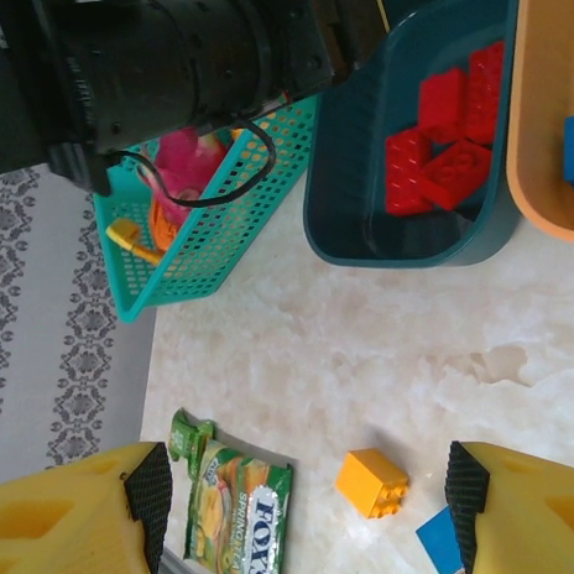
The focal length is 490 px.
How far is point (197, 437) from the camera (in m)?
0.55
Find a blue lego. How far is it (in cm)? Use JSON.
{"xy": [442, 543], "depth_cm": 30.4}
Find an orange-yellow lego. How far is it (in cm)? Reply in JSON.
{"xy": [371, 483], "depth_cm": 34.9}
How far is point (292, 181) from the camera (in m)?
0.50
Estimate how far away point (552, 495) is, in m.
0.07
